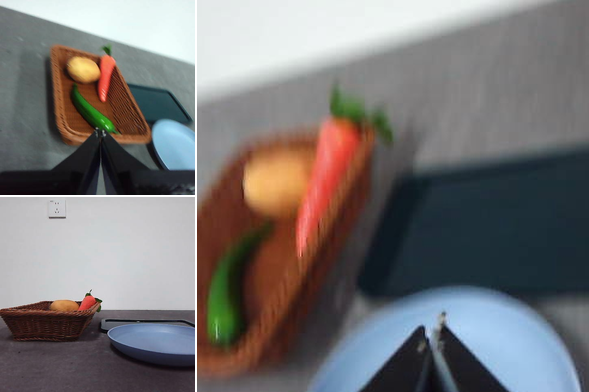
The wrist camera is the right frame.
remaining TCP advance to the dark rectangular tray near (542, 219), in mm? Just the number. 313
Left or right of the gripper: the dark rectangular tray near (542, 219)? right
